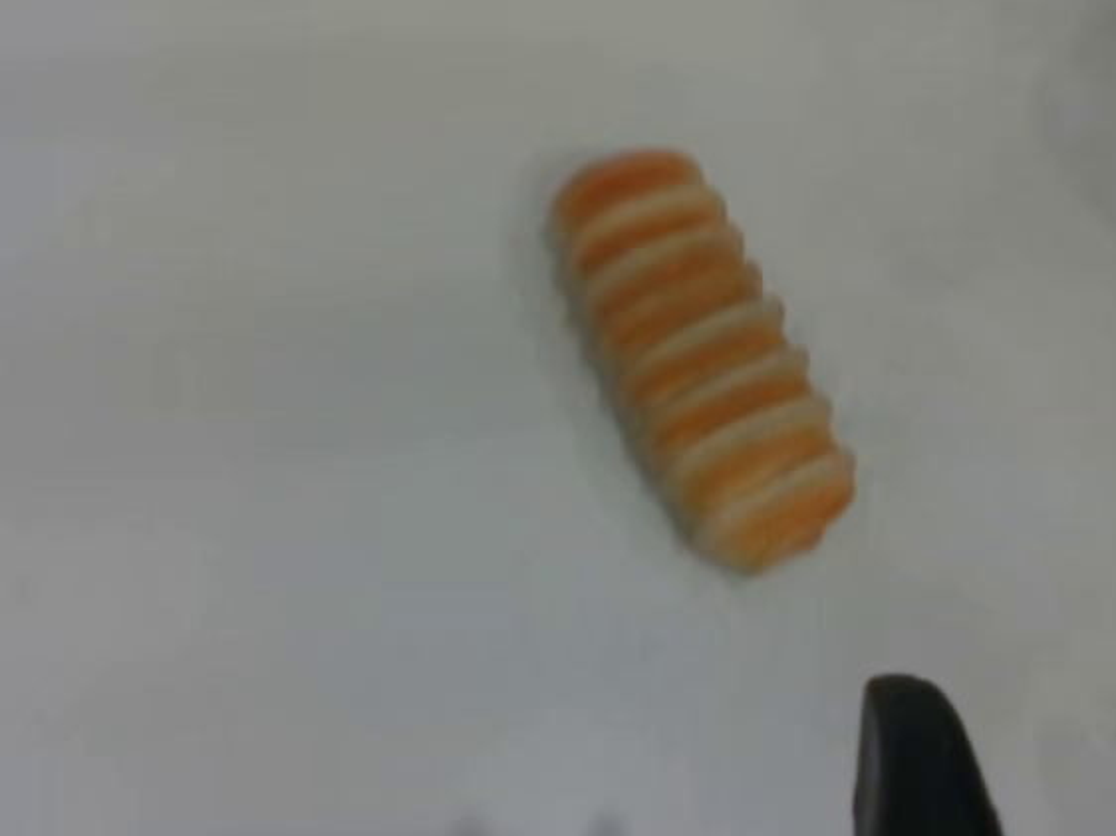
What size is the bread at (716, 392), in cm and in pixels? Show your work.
Physical size ≈ 12.9 cm
Opposite edges: (606, 161), (794, 553)
Apparent size = √((794 − 606)² + (553 − 161)²) = 435 px
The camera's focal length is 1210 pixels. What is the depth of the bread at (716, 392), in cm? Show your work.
Distance from the camera = focal length × physical size ÷ apparent size = 1210 × 12.9 ÷ 435 = 35.9 cm
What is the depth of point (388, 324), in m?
0.37
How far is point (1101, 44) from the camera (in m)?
0.48
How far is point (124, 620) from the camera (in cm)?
32.8
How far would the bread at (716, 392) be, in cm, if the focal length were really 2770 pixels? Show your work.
Distance from the camera = focal length × physical size ÷ apparent size = 2770 × 12.9 ÷ 435 = 82.1 cm
